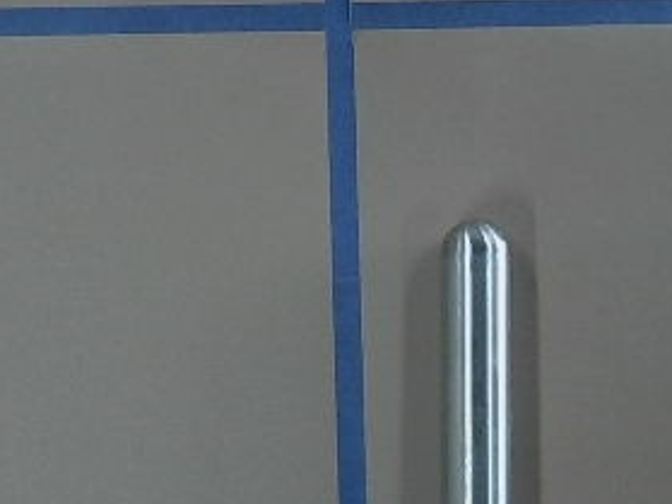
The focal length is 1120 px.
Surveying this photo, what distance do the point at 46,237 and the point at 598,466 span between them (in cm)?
20.8

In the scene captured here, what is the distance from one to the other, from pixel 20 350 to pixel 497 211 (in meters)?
0.17

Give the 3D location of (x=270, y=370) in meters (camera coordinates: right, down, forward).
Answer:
(-0.022, 0.041, 0.393)

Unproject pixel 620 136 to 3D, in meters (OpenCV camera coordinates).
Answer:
(0.101, -0.041, 0.392)

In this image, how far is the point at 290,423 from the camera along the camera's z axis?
393mm

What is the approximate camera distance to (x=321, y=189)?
39.3 cm

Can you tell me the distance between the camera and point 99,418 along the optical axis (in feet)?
1.29

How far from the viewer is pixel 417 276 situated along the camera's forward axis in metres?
0.39

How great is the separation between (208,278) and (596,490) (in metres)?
0.15

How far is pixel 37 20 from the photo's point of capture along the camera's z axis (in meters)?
0.39

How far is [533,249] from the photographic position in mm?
393

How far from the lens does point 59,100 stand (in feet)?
1.29

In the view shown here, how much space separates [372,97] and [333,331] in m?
0.08

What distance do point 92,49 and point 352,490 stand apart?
0.18 metres

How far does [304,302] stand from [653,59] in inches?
5.94

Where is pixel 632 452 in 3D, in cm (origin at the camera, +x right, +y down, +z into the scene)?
(10.5, 7.1, 39.2)

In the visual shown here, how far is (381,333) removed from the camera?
0.39 m

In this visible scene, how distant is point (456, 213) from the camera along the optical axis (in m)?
0.39
